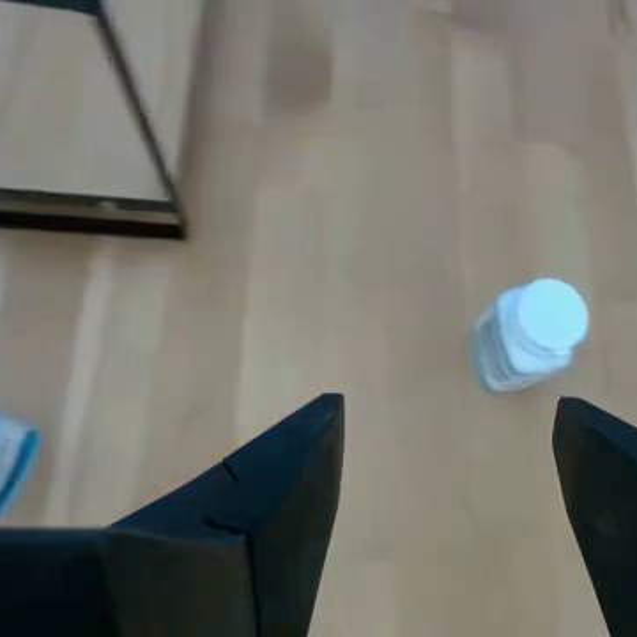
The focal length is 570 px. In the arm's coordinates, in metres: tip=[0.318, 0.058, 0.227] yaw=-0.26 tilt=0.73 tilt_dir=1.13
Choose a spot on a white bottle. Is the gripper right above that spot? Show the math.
White bottle: at (533, 333)
Where the gripper would land: (355, 505)
Error right in the image ≈ 0.082 m
Error up in the image ≈ 0.079 m
Image right, in the arm's axes = (cos(yaw), sin(yaw)) = (cos(-0.26), sin(-0.26)) = (0.966, -0.257)
Image up, in the arm's axes = (-sin(yaw), cos(yaw)) = (0.257, 0.966)
Move = error right × image right + error up × image up = 0.082 × (0.966, -0.257) + 0.079 × (0.257, 0.966) = (0.100, 0.055) m
New position = tip + move = (0.318, 0.058) + (0.100, 0.055) = (0.418, 0.113) m
Distance to move = √(0.100² + 0.055²) = 0.114 m
Lined up (within 0.02 m)? 0.114 ≥ 0.02, so no
